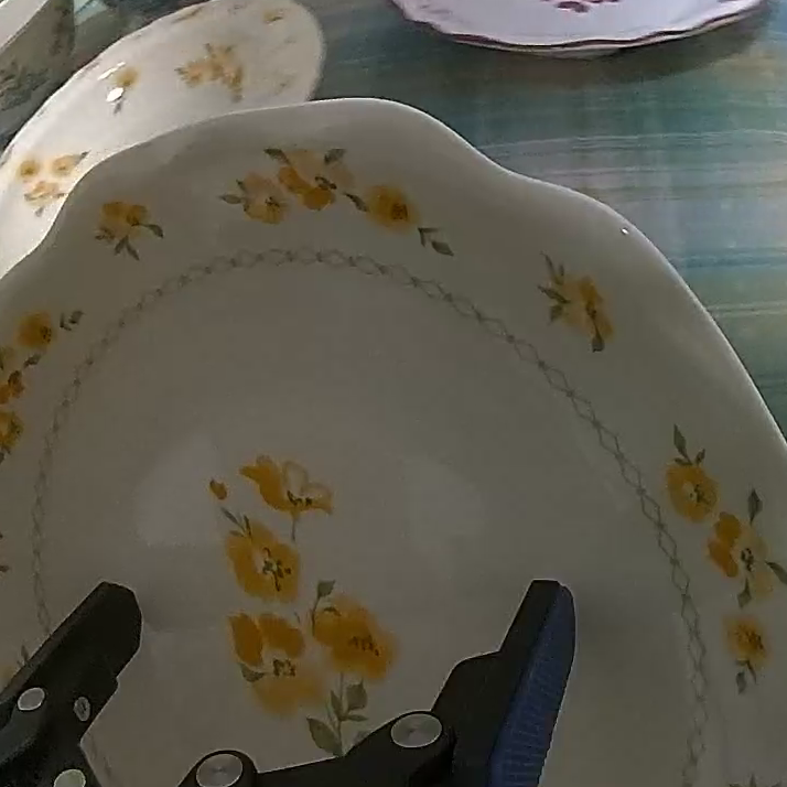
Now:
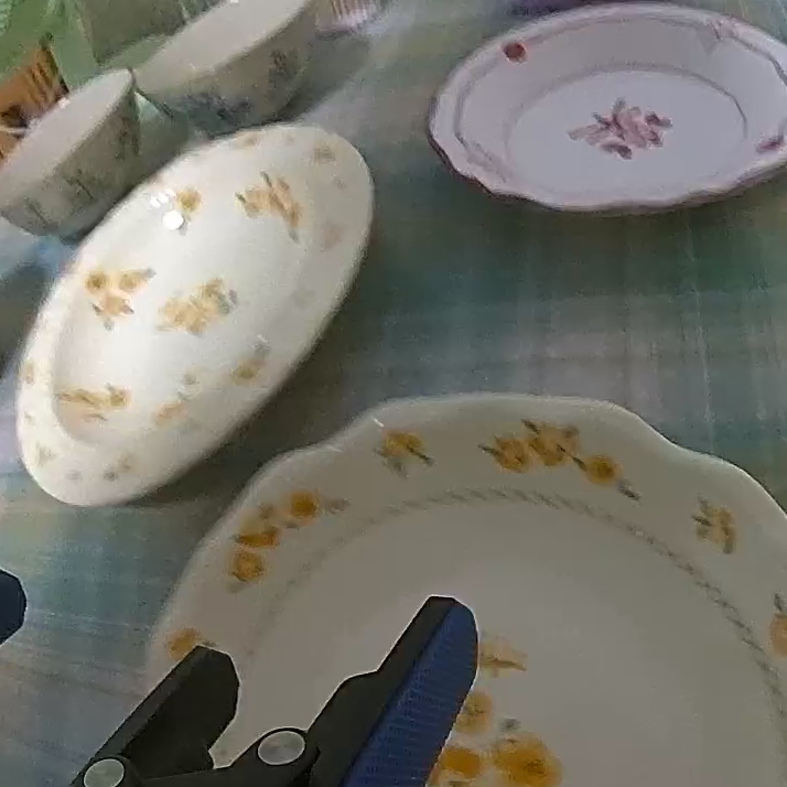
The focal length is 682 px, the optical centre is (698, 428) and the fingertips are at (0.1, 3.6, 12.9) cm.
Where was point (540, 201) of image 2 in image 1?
[497, 40]
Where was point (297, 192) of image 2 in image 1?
[242, 55]
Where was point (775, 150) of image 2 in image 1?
out of view
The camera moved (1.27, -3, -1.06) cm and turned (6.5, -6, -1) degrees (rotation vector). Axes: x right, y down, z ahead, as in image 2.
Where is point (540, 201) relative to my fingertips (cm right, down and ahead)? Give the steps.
Same point in image 1: (497, 40)
Lens distortion: too large to triangulate
Depth by eye ≈ 23.6 cm
Right of the camera ≈ -5.8 cm
Down from the camera ≈ -8.4 cm
Offset = (right, down, depth) − fingertips = (-5.8, -8.4, 23.6) − (0.1, 3.6, 12.9) = (-5.9, -12.0, 10.7) cm
Would the fingertips close on that exact spot? no
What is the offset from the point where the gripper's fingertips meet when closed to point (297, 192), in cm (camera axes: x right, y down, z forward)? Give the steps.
Same point in image 1: (242, 55)
Lens distortion: too large to triangulate
Depth by eye ≈ 25.6 cm
Right of the camera ≈ -18.2 cm
Down from the camera ≈ -10.7 cm
Offset = (right, down, depth) − fingertips = (-18.2, -10.7, 25.6) − (0.1, 3.6, 12.9) = (-18.3, -14.3, 12.7) cm
Would the fingertips close on that exact spot? no
